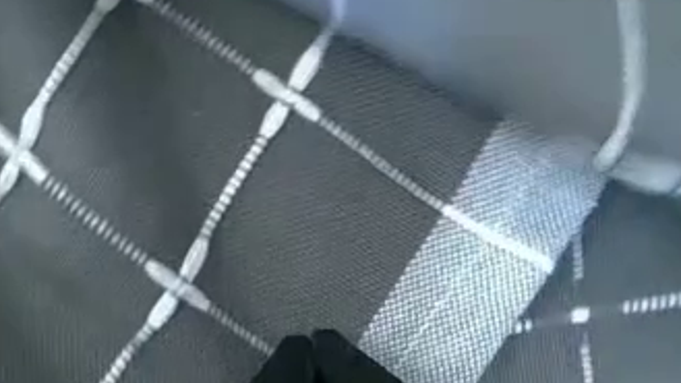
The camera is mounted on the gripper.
the towel at x=110, y=137 depth (from camera) - 11 cm.
point x=421, y=199 depth from viewpoint - 12 cm.
estimated depth of point x=230, y=371 - 11 cm.
